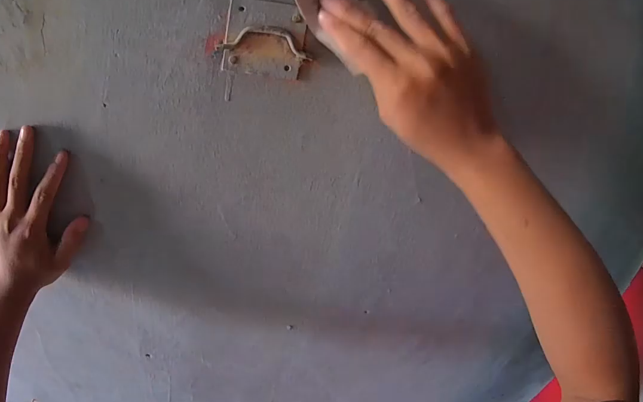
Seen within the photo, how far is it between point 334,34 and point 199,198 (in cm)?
18.8

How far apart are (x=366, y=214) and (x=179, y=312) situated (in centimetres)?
24.4

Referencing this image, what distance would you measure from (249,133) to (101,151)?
0.133 m

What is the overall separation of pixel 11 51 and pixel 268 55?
22.5 centimetres

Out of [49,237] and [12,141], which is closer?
[12,141]

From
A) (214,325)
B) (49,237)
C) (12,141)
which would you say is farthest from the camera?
(214,325)

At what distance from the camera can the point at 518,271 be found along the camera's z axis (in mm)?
261

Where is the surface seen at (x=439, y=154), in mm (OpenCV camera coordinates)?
(90, -34, 268)

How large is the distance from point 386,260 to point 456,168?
0.182 meters

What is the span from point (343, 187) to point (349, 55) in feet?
0.454

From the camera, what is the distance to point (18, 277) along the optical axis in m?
0.267

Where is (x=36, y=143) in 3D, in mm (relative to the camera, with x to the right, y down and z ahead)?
(-248, -52, 250)

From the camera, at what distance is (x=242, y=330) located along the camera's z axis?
439 mm

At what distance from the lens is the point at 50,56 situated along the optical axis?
22.3 centimetres

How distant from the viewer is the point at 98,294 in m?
0.359

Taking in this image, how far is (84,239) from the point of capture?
0.320 metres

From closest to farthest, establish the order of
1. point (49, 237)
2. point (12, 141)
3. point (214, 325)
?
point (12, 141), point (49, 237), point (214, 325)

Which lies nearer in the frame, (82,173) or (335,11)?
(335,11)

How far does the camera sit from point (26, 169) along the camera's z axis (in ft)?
0.826

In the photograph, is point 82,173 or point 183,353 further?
point 183,353

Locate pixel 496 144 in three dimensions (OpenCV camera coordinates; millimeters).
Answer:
(134, -41, 254)

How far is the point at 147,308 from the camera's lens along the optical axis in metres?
0.386

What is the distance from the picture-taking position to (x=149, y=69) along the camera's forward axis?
0.256 metres
